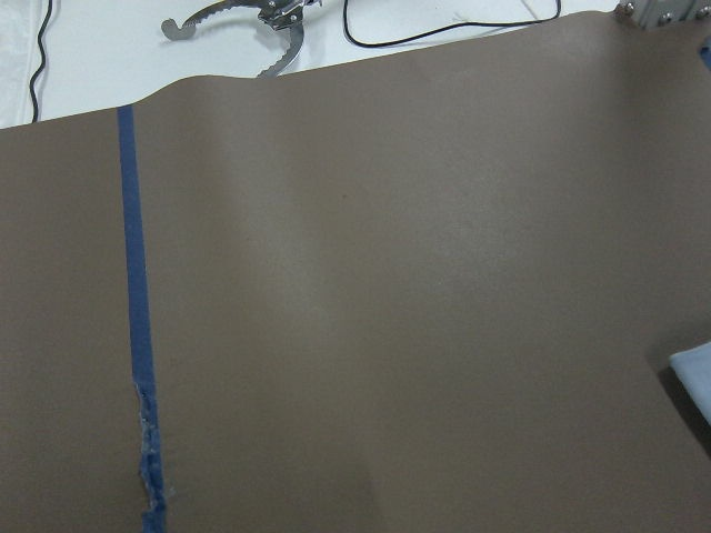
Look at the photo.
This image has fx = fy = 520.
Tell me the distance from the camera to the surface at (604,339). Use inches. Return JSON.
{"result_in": 10.1}
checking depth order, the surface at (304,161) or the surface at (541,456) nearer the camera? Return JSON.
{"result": "surface at (541,456)"}
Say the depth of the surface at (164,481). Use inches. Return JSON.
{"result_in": 8.8}
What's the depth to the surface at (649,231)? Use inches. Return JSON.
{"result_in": 11.4}
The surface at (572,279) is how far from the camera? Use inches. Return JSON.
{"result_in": 10.8}
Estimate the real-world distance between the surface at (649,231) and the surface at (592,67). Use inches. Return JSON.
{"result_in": 5.6}
